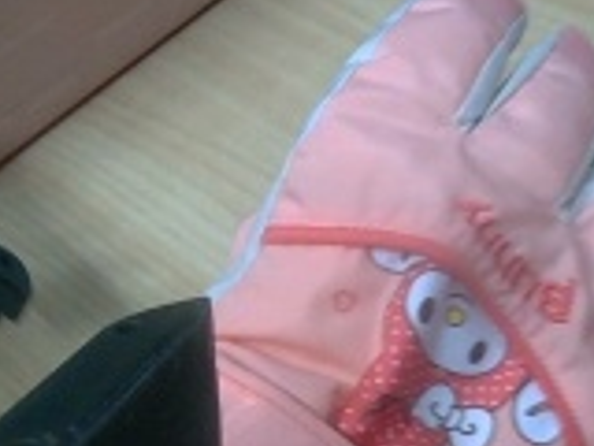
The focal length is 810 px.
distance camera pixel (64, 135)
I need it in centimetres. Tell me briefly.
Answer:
The distance from the camera to pixel (64, 135) is 35.0 centimetres.
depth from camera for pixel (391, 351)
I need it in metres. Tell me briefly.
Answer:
Pixel (391, 351) is at a depth of 0.143 metres.
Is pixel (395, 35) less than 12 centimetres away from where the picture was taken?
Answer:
No.
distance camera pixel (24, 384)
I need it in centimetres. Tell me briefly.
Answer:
In camera coordinates, pixel (24, 384) has a depth of 27.2 centimetres.
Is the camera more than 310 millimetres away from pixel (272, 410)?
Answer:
No.
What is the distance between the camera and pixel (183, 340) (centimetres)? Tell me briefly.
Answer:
The estimated depth of pixel (183, 340) from the camera is 9.0 centimetres.
